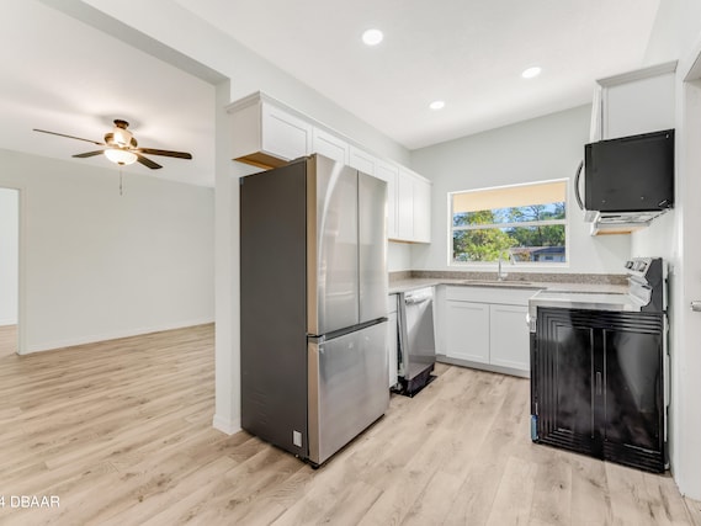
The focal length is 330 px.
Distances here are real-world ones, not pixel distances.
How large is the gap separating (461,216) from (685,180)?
281 centimetres

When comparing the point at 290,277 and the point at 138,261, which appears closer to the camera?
the point at 290,277

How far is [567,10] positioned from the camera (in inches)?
83.0

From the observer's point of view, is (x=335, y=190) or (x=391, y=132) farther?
(x=391, y=132)

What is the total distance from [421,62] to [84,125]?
11.9 ft

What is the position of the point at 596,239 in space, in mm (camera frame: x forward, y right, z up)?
(3367, 2562, 243)

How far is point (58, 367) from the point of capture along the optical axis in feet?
12.3

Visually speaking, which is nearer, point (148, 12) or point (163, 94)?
point (148, 12)

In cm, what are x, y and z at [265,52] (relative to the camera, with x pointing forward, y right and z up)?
(254, -66, 163)

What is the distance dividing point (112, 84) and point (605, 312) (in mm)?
4064

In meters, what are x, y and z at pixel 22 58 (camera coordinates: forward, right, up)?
(2.45, -2.42, 1.51)

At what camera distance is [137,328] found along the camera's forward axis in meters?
5.43

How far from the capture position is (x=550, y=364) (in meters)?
2.03

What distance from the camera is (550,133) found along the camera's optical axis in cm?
360

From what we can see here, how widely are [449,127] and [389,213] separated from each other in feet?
4.47

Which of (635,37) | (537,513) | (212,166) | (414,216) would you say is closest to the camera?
(537,513)

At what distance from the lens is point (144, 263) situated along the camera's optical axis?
5.60 metres

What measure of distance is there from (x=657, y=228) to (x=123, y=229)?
6.52 meters

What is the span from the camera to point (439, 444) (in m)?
2.11

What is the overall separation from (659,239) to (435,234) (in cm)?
252

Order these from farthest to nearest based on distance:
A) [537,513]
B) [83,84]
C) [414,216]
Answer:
[414,216]
[83,84]
[537,513]

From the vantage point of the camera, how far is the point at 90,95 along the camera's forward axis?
2.99 m

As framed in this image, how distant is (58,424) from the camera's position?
2442 millimetres
